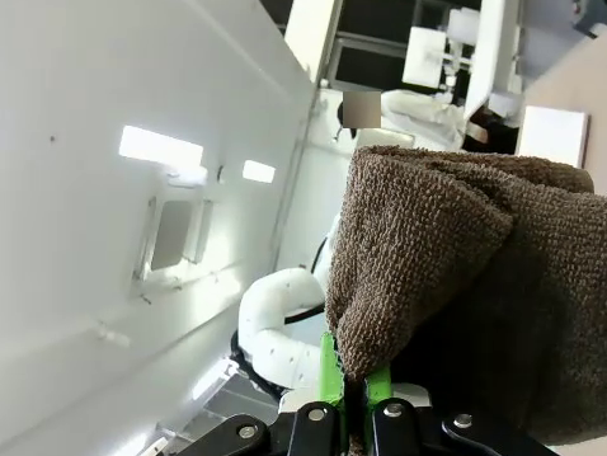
> Estimate the camera's range to pixel x=189, y=34. (Unit: m) Tell me briefly.
Pixel x=189, y=34 sits about 2.83 m away.
> Estimate the camera's range to pixel x=503, y=254. (Unit: m) Tell me briefly.
Pixel x=503, y=254 sits about 0.13 m away.
> Estimate the camera's range to pixel x=102, y=167. (Unit: m) Tell me briefly.
Pixel x=102, y=167 sits about 2.32 m away.
